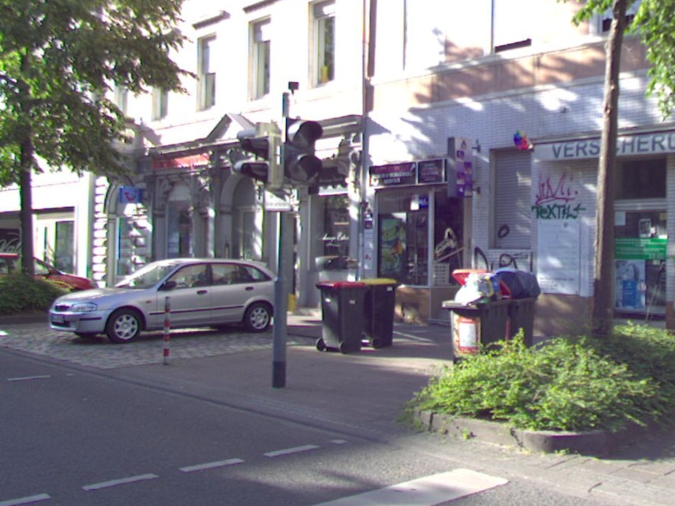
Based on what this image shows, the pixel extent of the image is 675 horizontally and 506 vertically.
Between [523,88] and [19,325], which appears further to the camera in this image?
[19,325]

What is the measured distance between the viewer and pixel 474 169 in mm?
15296

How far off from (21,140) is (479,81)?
1002 cm

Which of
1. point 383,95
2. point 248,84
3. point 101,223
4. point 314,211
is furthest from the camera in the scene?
point 101,223

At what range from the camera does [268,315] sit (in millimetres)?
15958

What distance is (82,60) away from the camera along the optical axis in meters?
15.1

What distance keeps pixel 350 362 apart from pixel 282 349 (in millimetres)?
2244

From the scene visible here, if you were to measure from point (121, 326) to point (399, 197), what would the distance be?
6.87 metres

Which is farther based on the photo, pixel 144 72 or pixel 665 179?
pixel 144 72

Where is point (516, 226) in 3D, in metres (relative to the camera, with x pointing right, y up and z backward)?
(3.42, 0.49, -14.86)

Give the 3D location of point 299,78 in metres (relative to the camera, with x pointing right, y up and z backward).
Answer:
(-0.90, 4.18, -19.79)

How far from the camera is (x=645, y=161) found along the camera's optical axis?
42.0 feet

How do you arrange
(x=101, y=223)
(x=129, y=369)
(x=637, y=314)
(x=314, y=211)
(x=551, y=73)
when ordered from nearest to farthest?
(x=129, y=369) → (x=637, y=314) → (x=551, y=73) → (x=314, y=211) → (x=101, y=223)

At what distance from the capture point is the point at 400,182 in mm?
16760

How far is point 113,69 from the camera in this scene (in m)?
16.3

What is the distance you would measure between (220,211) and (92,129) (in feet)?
16.3

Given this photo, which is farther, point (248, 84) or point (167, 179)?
point (167, 179)

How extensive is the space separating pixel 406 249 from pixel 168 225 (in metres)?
10.6

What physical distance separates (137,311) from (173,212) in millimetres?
11685

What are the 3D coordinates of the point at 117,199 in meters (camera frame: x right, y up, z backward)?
(-7.12, 1.73, -27.54)

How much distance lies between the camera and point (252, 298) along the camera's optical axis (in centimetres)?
1552

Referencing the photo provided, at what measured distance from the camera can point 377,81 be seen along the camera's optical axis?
1749cm

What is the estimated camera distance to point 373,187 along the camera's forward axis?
56.9 ft
